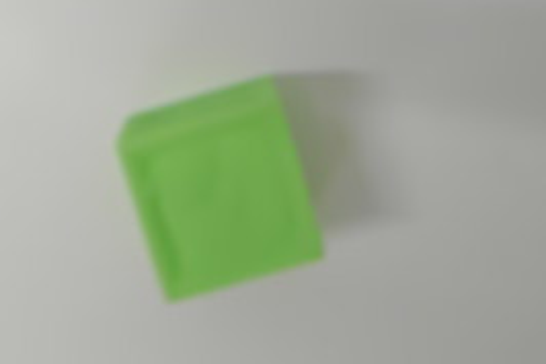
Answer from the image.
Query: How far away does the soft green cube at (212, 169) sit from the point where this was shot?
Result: roughly 32 centimeters
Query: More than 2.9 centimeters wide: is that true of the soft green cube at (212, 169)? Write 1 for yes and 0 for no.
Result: 1
